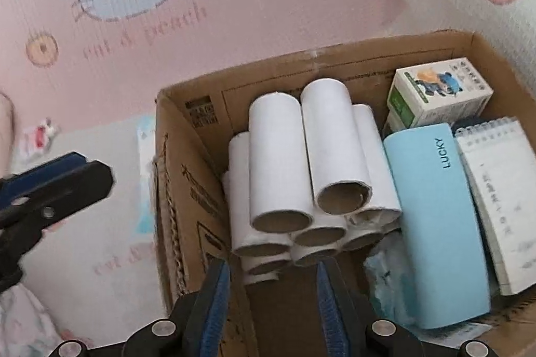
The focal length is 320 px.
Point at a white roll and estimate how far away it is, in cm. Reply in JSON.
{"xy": [278, 162], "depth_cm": 21.8}
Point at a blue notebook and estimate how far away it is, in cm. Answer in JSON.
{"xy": [440, 228], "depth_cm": 20.6}
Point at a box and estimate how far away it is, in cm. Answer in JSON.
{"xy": [437, 92], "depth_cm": 22.1}
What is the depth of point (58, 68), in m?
0.445
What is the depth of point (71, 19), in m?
0.397
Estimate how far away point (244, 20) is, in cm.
45.8
